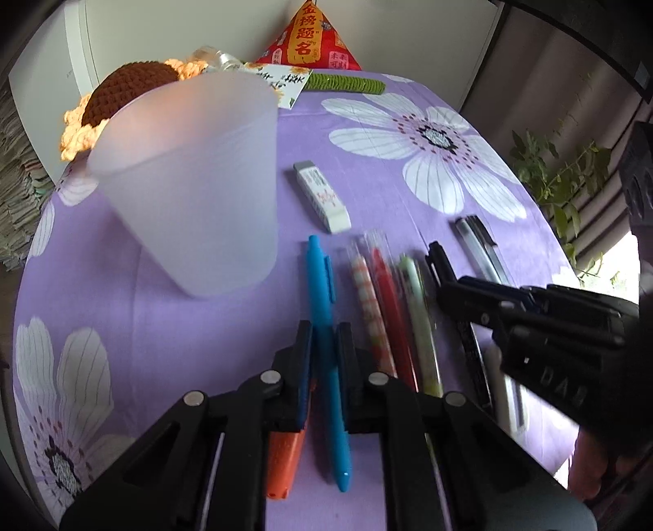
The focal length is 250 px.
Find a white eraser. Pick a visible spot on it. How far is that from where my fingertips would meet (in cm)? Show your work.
Where the fingertips would meet: at (327, 332), depth ≈ 13.1 cm
White eraser: at (322, 196), depth ≈ 16.2 cm
Ahead = object depth - fingertip depth = 16.2 - 13.1 = 3.1 cm
Right of the fingertips ≈ -0.4 cm
Down from the fingertips ≈ -8.1 cm
Straight-line distance = √(ahead² + right² + down²) = √(3.1² + (-0.4)² + (-8.1)²) = 8.7 cm
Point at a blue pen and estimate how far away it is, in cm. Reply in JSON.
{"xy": [322, 294], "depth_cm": 13.2}
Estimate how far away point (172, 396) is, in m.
0.099
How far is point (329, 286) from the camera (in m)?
0.140
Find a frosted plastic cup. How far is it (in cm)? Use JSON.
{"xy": [196, 183], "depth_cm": 6.2}
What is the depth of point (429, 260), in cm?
15.5
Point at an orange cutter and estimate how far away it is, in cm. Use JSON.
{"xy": [284, 461], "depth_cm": 8.7}
